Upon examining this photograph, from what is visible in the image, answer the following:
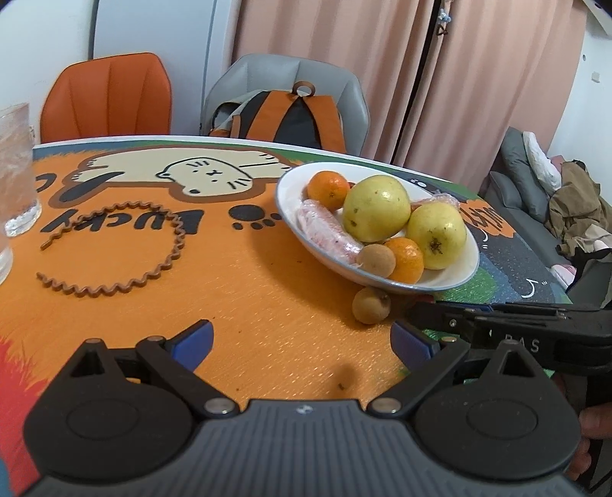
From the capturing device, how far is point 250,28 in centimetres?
105.0

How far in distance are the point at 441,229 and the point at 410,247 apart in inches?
1.29

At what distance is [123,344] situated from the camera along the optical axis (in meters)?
0.146

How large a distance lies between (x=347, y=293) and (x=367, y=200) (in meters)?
0.078

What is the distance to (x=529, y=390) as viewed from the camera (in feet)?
0.169

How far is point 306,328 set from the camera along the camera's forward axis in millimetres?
189

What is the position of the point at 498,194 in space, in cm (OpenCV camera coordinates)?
(138.0, -42.5, 163.0)

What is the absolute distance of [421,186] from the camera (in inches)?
17.65

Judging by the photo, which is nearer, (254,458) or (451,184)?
(254,458)

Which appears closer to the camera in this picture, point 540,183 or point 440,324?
point 440,324

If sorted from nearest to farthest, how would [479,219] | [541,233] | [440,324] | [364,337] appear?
1. [440,324]
2. [364,337]
3. [479,219]
4. [541,233]

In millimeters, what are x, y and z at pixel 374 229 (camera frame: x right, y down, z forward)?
(61, -21, 236)

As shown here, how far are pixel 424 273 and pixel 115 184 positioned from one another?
351 mm

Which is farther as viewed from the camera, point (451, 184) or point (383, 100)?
point (383, 100)

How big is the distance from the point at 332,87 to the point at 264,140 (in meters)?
0.295

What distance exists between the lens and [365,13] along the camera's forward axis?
1.027m

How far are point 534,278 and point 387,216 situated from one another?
10.97 inches

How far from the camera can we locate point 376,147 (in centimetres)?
153.5

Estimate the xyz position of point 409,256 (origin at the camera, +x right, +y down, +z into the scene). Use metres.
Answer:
(0.080, 0.002, 0.206)

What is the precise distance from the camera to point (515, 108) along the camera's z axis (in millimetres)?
1391

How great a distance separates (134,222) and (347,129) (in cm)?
65.0

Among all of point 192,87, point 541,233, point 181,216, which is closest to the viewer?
point 181,216

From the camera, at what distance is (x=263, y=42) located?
44.09 inches
